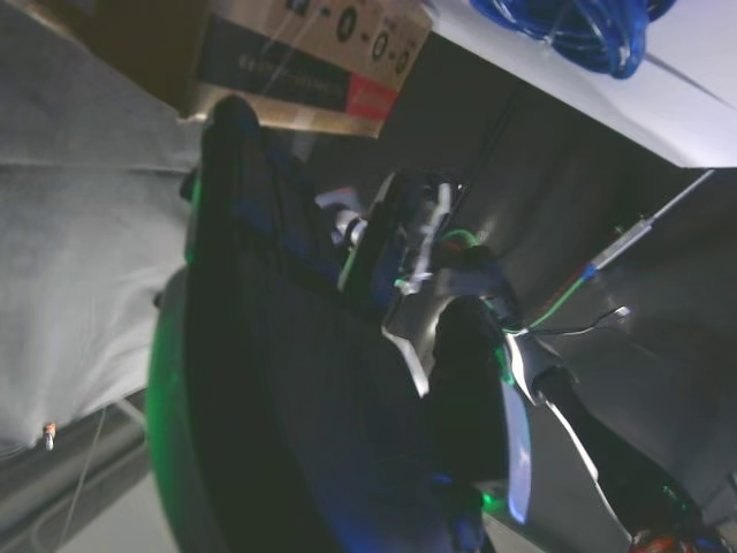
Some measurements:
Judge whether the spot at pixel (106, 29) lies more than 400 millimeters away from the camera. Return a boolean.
false
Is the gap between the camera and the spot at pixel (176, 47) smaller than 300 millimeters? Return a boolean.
true
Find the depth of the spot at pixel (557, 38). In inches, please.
6.2 inches
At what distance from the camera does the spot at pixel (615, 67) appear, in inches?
5.4 inches
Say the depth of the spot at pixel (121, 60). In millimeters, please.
176 millimeters
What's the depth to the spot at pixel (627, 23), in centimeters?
11.5 centimeters
